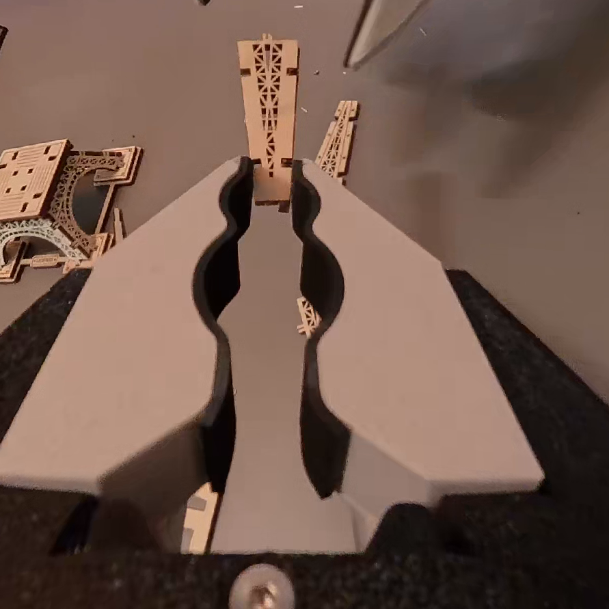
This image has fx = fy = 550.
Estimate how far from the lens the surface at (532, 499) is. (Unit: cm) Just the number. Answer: 6.9
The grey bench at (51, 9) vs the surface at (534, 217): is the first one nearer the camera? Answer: Nope.
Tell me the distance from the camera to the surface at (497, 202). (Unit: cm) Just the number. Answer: 23.1
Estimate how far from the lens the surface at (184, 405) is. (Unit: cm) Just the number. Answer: 7.4
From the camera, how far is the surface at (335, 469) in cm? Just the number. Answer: 7.7
